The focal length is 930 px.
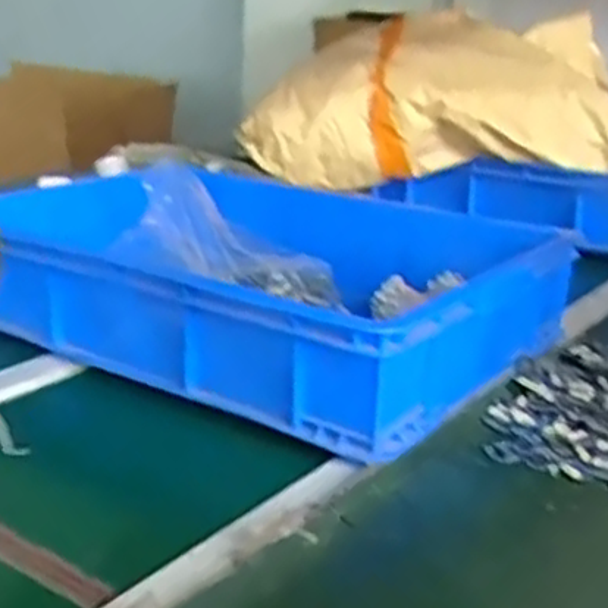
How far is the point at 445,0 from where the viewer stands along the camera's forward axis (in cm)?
223.9

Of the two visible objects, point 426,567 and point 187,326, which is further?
point 187,326

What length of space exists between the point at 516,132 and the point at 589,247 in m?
0.22

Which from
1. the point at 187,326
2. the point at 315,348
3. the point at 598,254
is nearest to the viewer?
the point at 315,348

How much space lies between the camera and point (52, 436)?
926 mm

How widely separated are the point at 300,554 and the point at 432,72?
911 millimetres

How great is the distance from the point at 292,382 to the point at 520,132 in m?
0.81

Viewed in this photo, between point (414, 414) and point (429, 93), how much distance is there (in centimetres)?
71.2

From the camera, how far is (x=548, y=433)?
811 mm

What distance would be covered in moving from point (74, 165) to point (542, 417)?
2.02m

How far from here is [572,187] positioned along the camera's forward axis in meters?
1.34

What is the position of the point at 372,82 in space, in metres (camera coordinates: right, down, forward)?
(0.101, -0.328, 1.386)

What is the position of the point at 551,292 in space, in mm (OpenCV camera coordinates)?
(244, -11, 931)

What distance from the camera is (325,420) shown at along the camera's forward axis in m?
0.75

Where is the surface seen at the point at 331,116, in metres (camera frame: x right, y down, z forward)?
(0.040, -0.278, 1.384)

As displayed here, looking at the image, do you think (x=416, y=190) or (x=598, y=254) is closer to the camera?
(x=598, y=254)

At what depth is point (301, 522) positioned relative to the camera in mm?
643

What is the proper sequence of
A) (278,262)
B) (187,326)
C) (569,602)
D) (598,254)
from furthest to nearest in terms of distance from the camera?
(598,254), (278,262), (187,326), (569,602)

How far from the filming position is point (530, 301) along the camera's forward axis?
3.053 feet

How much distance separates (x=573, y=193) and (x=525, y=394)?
554 mm

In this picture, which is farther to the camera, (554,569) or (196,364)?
(196,364)

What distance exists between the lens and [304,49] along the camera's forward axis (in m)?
2.78

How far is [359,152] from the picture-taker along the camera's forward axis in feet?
4.62
